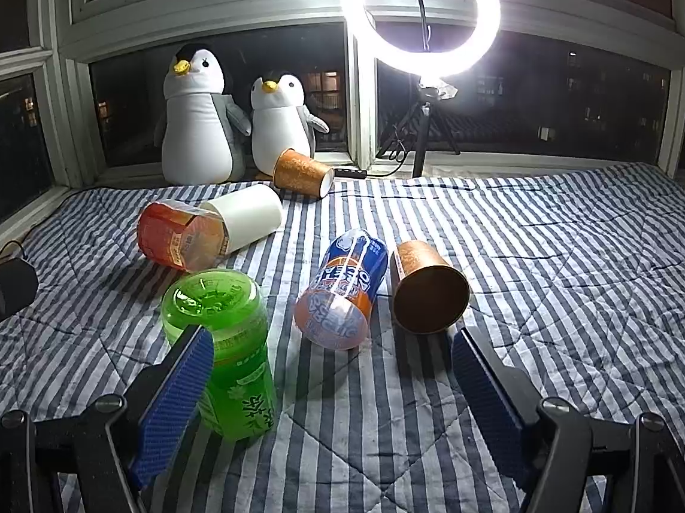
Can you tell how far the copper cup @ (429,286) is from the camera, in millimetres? 327 millimetres.
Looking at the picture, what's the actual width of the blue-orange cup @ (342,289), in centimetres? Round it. 6 centimetres.
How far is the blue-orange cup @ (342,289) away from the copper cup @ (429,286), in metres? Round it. 0.08 metres.
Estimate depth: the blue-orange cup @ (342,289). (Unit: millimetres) 309 millimetres.
